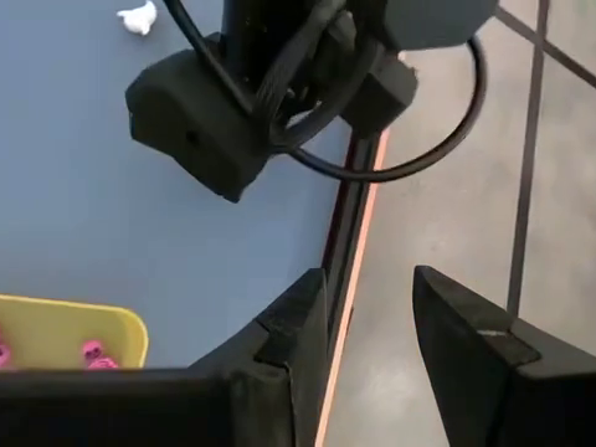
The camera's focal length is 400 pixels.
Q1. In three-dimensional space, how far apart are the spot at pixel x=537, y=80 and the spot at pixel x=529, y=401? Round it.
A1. 7 ft

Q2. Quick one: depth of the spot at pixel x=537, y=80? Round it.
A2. 6 ft

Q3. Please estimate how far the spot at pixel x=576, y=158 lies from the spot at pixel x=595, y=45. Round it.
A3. 2 ft

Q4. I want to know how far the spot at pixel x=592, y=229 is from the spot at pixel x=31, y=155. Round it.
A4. 7 ft

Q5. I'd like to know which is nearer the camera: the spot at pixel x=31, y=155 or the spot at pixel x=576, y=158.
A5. the spot at pixel x=31, y=155

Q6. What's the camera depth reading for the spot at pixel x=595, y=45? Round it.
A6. 7 ft

